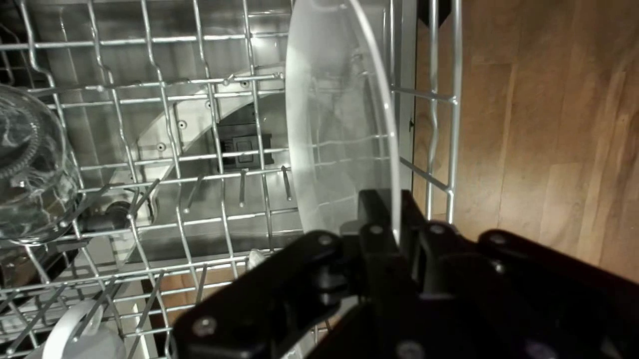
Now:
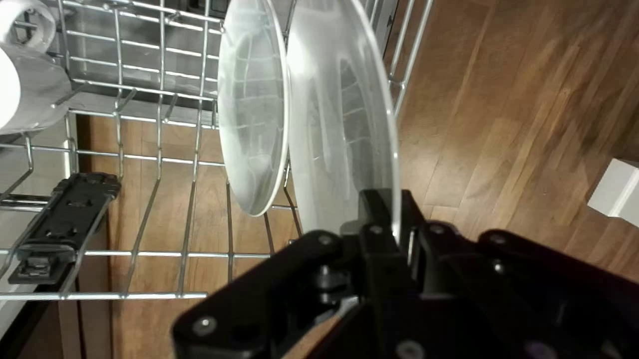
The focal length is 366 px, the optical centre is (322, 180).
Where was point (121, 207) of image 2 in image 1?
hidden
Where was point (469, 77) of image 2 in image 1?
[509, 134]
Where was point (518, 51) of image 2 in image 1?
[556, 95]
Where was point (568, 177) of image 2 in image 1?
out of view
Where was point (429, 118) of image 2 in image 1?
[476, 184]
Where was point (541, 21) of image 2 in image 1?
[573, 60]
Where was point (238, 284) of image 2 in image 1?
on the gripper
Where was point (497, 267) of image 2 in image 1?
on the gripper
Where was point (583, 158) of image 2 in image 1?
out of view
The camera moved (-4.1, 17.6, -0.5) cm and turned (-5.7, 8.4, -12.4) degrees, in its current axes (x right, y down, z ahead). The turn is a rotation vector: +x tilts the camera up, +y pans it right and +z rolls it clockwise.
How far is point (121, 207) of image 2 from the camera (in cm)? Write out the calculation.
Match in image 1: hidden, so can't triangulate
Estimated depth ≈ 106.2 cm
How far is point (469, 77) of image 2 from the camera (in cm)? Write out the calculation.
Match in image 1: (509, 134)
Lens distortion: small
Without the rotation = (509, 134) rotated by (5.7, -8.4, 12.4) degrees = (457, 135)
Shift in y = 135 - 77 = 58 px
Pixels from centre = 135 - 180 = -45 px
Depth = (focal length * move down - pixels from centre * move ahead) / shift = (366 * 17.6 - (-45) * (-0.5)) / 58 = (6441.6 - 22.5) / 58 = 6419.1 / 58 = 110.7 cm
